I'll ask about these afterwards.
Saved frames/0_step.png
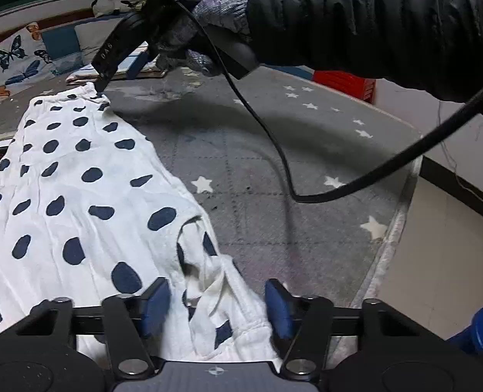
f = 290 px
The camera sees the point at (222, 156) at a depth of 283 mm.
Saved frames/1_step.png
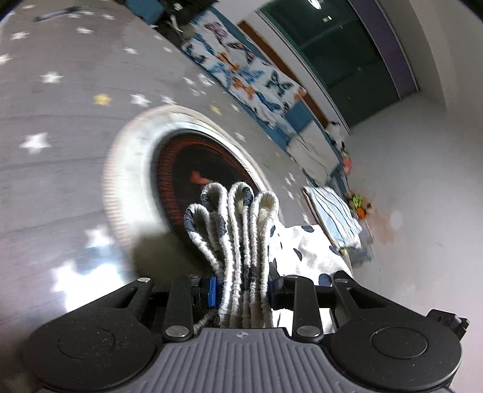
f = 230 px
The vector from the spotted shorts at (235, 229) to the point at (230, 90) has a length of 1681 mm.
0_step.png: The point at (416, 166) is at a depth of 318 mm.
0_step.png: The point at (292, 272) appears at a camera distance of 182 mm.
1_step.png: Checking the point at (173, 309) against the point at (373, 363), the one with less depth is the point at (373, 363).
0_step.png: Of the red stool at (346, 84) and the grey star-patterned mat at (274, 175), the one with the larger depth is the red stool.
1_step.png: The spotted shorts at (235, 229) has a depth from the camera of 130 mm.
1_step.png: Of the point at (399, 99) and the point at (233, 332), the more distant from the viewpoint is the point at (399, 99).
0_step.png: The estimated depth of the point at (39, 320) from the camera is 69 mm.
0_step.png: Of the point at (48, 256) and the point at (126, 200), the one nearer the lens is the point at (48, 256).
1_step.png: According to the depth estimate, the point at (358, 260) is 1821 mm from the camera.
